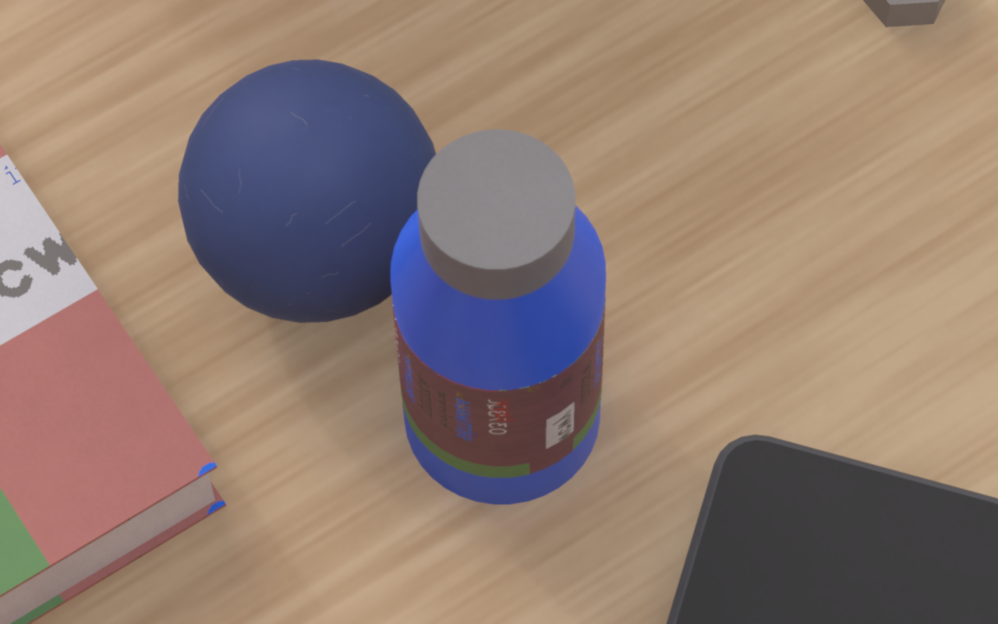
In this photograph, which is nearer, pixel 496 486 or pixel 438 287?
pixel 438 287

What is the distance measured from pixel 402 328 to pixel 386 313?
0.07m

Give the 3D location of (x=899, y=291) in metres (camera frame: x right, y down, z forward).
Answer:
(0.089, -0.005, 0.697)

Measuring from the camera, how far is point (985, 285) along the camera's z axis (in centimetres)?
69.8

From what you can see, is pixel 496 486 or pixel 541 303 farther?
pixel 496 486

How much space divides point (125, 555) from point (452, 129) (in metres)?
0.12

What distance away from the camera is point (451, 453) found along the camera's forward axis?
658 millimetres

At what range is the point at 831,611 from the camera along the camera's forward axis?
2.152 ft

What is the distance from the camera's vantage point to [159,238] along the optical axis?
27.76 inches

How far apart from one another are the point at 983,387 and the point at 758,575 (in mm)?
70

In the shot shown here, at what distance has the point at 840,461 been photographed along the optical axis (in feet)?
2.20

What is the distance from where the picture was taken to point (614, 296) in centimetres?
69.8

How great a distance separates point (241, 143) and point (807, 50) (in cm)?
14.5

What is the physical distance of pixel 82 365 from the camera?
66.7 centimetres

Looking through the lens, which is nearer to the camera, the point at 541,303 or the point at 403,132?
the point at 541,303

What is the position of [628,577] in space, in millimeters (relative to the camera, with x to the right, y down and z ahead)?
(28, 56, 669)

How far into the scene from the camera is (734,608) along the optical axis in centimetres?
65.7
